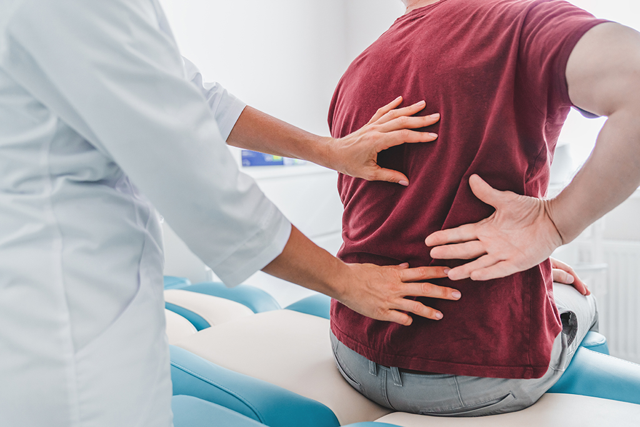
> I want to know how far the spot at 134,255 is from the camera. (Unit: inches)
32.6 in.
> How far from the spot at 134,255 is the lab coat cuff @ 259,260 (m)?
That's roughly 0.170 m.
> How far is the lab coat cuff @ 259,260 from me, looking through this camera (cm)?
83.0 cm.
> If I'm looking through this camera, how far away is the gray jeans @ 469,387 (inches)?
37.5 in or so.
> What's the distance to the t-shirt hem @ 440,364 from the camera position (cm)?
It's 95.0 cm away.
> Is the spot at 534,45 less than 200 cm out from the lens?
yes
